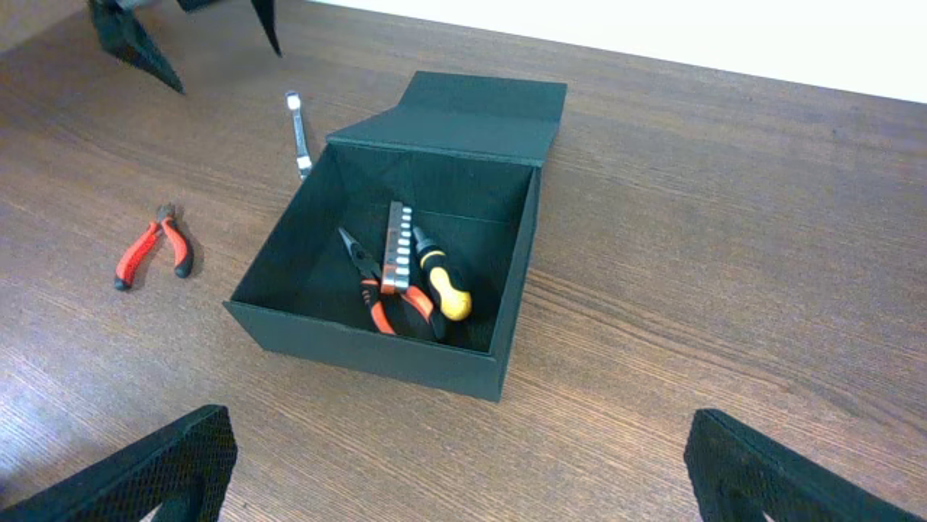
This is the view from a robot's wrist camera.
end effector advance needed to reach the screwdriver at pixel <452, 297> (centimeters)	27
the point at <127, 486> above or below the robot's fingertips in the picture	below
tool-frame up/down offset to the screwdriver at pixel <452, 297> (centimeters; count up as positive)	-12
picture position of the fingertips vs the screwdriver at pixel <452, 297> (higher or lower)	lower
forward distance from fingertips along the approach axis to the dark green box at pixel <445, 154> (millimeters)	342
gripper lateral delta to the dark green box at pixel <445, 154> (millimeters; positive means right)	-15
